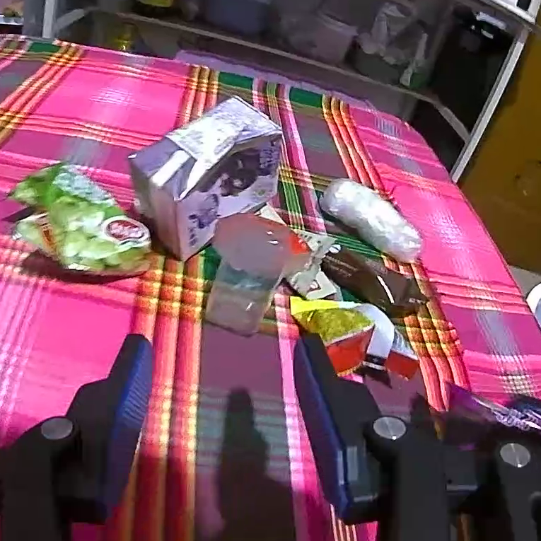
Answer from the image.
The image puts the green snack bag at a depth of 187 mm.
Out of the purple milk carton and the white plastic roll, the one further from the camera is the white plastic roll.
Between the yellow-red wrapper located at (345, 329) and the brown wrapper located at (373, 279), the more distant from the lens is the brown wrapper.
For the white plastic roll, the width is 30 mm.
